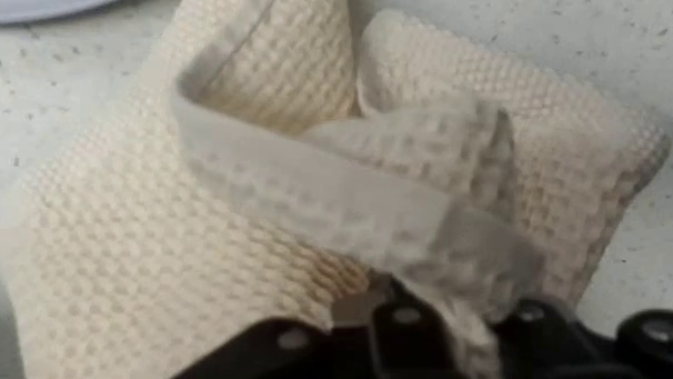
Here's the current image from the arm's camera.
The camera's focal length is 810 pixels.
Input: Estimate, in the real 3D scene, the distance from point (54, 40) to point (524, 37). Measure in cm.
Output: 15.9 centimetres.
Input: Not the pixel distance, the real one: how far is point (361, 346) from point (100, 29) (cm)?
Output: 18.4 centimetres.
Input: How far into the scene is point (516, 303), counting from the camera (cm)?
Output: 13.7 centimetres.
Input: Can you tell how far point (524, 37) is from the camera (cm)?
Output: 27.8 centimetres.
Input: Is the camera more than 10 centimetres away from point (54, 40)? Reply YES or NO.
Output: YES.
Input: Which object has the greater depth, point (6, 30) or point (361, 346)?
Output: Point (6, 30).
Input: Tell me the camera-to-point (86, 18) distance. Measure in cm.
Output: 26.5 centimetres.
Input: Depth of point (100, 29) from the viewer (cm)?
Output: 26.7 centimetres.
